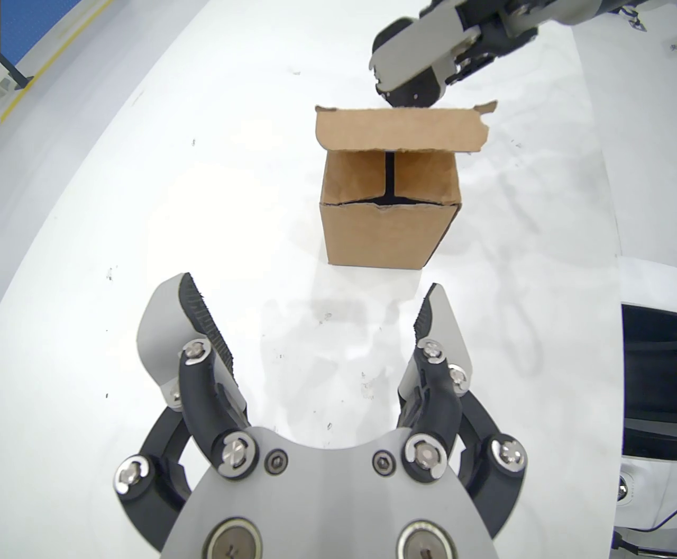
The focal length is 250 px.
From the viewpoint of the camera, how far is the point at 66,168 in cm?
118.8

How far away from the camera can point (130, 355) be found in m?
0.213

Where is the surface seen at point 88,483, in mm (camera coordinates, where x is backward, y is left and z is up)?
(-181, 194, -158)

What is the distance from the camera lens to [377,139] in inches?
4.75

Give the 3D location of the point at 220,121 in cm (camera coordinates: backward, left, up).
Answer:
(-29.9, 13.3, 20.0)

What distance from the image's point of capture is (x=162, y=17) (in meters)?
1.621

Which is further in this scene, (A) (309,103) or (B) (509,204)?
(A) (309,103)

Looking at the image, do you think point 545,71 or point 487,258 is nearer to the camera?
point 487,258

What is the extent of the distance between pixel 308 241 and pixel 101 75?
2.268m

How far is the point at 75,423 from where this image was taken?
0.197m

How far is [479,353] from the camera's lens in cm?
19.4

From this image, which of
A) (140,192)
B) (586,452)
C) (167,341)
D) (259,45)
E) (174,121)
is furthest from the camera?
(259,45)

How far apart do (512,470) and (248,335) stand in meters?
0.189

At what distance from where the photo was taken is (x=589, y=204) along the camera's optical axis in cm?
22.6

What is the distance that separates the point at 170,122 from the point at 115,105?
64.95 inches

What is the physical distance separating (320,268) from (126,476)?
184 mm

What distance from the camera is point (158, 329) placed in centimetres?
7.8

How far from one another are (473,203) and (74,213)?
1.411 ft

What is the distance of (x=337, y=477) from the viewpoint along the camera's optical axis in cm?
5.8

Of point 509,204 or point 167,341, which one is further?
point 509,204

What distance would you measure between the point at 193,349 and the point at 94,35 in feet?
10.004

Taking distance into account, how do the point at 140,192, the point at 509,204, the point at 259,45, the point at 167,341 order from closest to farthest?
the point at 167,341 < the point at 509,204 < the point at 140,192 < the point at 259,45

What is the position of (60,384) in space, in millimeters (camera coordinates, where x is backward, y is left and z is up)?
(-209, 243, -88)
